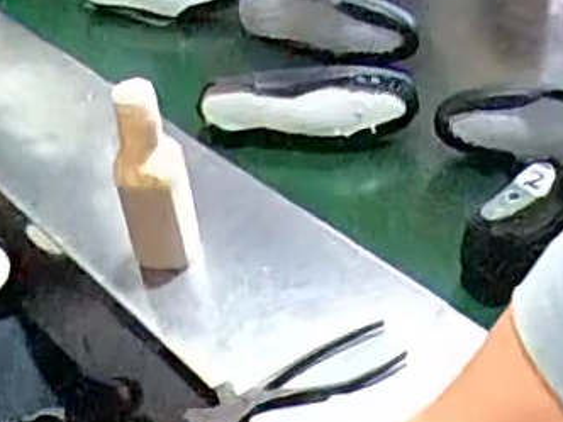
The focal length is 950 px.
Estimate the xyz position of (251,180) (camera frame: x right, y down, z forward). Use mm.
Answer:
(-36, -37, 1153)

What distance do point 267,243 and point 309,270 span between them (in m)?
0.066

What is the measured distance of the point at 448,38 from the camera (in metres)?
1.561

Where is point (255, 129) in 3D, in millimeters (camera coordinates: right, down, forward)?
(-33, -103, 1195)

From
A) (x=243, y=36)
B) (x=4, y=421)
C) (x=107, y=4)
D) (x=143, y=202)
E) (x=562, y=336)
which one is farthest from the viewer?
(x=107, y=4)

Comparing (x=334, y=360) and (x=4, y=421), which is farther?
(x=4, y=421)

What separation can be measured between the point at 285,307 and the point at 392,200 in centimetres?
29.5

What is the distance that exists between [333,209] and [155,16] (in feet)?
1.680

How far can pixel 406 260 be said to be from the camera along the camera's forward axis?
1205 mm

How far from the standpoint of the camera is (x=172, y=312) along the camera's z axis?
95.5 centimetres

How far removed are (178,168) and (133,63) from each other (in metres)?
0.497

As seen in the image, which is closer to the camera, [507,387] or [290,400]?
[507,387]

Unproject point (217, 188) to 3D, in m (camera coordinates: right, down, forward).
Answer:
(-0.074, -0.026, 1.118)

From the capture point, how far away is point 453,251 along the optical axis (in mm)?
1197

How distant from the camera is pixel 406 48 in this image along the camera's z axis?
131.0cm

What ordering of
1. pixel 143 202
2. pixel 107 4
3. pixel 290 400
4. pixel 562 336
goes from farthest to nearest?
pixel 107 4 → pixel 143 202 → pixel 290 400 → pixel 562 336

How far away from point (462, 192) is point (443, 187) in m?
0.027

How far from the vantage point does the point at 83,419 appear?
122.6 centimetres

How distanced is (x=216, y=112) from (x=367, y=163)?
0.200 meters

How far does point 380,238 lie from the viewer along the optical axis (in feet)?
3.954

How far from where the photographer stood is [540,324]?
28.6 cm

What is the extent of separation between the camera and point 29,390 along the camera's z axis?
117.9cm

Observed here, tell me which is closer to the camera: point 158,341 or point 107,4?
point 158,341
